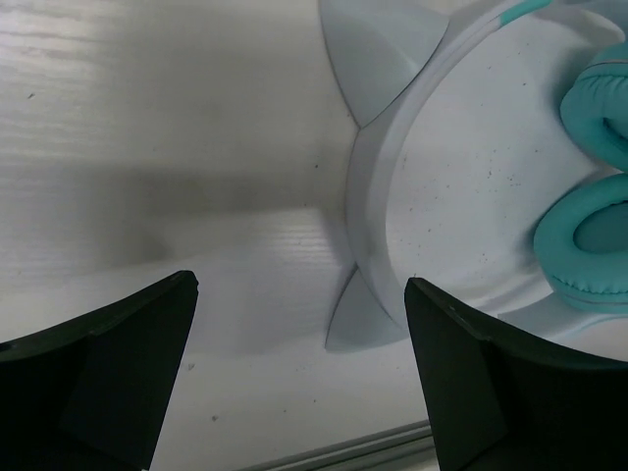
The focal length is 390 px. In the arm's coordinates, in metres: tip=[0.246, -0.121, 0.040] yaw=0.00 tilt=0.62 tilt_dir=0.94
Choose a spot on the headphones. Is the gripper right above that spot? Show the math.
Headphones: pixel (581, 237)
Where the gripper would land: (273, 249)
Offset right in the picture: about 0.175 m
Offset up in the picture: about -0.009 m (measured in the arm's xy plane; from this camera angle, the point appears above the landing spot)
Picture right, in the arm's axes = (cos(yaw), sin(yaw)) = (cos(0.00), sin(0.00)) = (1.000, 0.000)
Picture up, in the arm's axes = (-sin(yaw), cos(yaw)) = (0.000, 1.000)
Move = offset right * picture right + offset up * picture up = 0.175 * (1.000, 0.000) + (-0.009) * (0.000, 1.000) = (0.175, -0.009) m
Goal = tip + move = (0.246, -0.121) + (0.175, -0.009) = (0.421, -0.130) m
Distance to move = sqrt(0.175^2 + (-0.009)^2) = 0.175 m
Lined up (within 0.02 m)? 0.175 >= 0.02, so no
